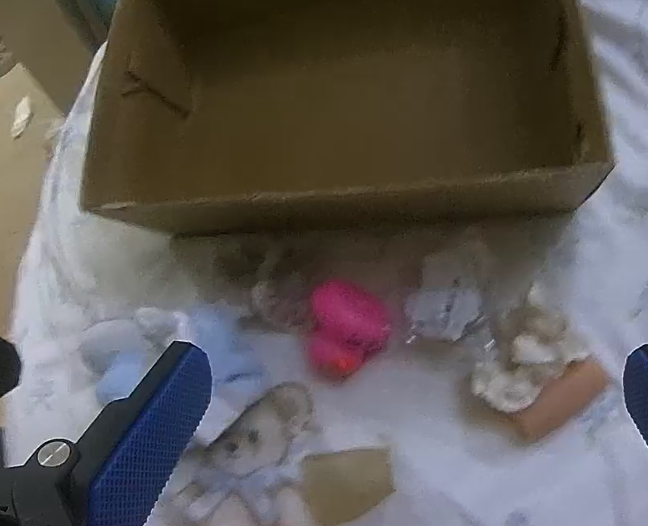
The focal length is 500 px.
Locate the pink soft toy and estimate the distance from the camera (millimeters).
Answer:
(344,326), 245 millimeters

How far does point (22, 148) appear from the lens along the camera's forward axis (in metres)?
1.483

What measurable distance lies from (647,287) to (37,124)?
71.86 inches

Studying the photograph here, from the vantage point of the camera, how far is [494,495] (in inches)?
8.28

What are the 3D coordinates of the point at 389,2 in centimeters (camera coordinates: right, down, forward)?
(4.3, -19.2, 33.0)

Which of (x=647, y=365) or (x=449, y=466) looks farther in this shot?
(x=449, y=466)

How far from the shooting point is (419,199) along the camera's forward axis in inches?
9.13

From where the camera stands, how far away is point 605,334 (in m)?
0.228

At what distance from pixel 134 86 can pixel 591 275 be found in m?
0.315

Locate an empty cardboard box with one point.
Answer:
[344, 205]

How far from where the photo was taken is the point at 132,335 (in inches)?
10.67

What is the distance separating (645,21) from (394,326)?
1.030 feet

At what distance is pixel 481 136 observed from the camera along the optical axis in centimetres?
29.6

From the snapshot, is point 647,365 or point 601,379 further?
point 601,379

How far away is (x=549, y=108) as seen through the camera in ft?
0.934

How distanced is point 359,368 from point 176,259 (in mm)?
155

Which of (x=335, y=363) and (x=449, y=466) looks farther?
(x=335, y=363)

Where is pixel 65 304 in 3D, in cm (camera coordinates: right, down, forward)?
(-20.9, 3.7, 35.9)

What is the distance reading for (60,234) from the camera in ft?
1.313
